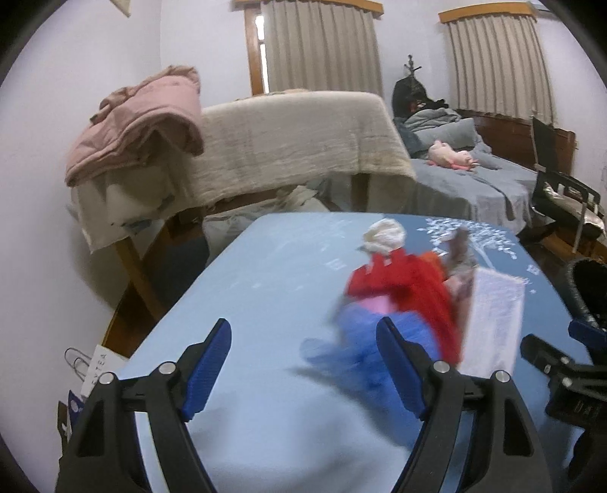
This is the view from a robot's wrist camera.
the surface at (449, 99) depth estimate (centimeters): 216.4
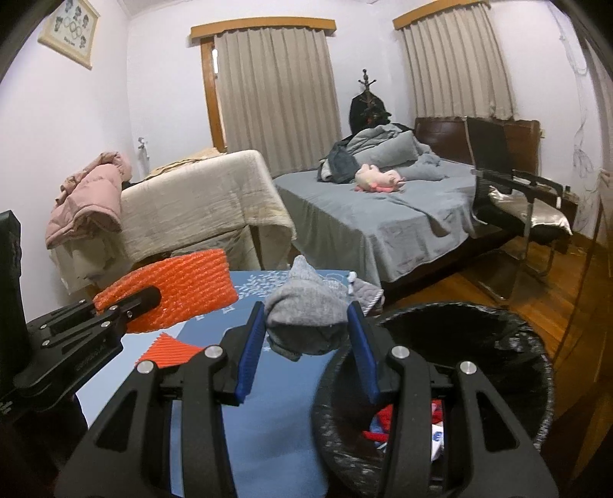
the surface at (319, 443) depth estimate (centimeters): 19.7
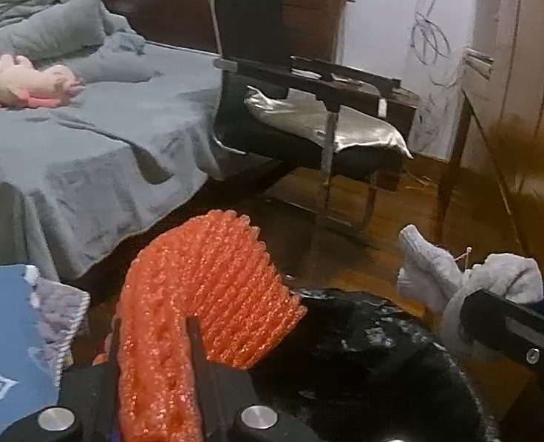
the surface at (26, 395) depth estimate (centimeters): 30.0
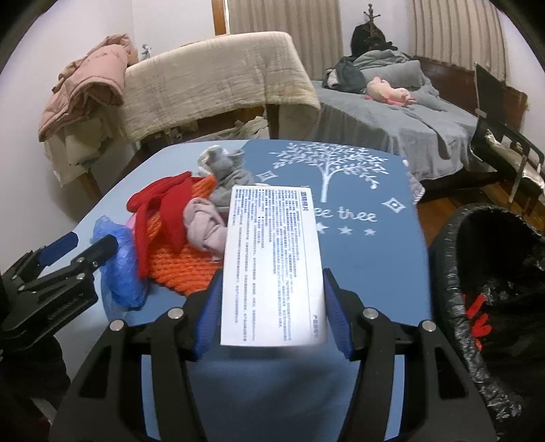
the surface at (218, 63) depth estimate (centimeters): 49.3
